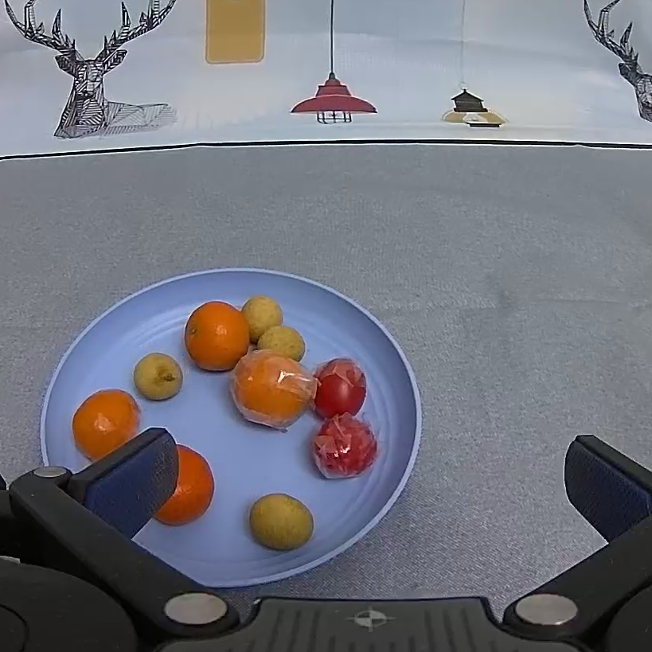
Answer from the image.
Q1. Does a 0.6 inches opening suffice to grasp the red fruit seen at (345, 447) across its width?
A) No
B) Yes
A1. A

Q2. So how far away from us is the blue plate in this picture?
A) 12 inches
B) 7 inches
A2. A

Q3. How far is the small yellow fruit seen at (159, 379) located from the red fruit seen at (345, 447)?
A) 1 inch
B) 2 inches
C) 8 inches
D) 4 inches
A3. D

